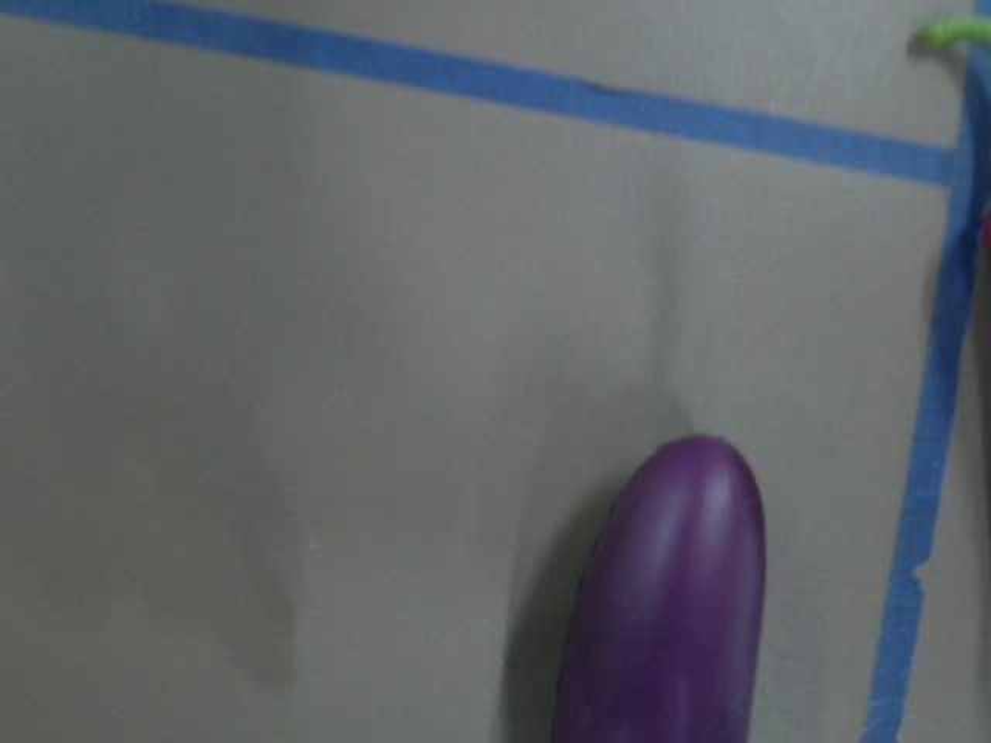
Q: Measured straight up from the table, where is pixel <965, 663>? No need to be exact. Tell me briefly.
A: Pixel <965, 663> is 0 cm above the table.
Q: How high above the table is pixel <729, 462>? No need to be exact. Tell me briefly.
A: Pixel <729, 462> is 2 cm above the table.
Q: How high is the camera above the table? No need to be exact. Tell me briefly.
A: The camera is 18 cm above the table.
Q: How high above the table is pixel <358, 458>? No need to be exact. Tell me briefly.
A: Relative to the table, the height of pixel <358, 458> is 0 cm.
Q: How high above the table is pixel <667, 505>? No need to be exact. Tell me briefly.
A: Pixel <667, 505> is 2 cm above the table.
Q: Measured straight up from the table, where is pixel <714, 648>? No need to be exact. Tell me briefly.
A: Relative to the table, the height of pixel <714, 648> is 3 cm.
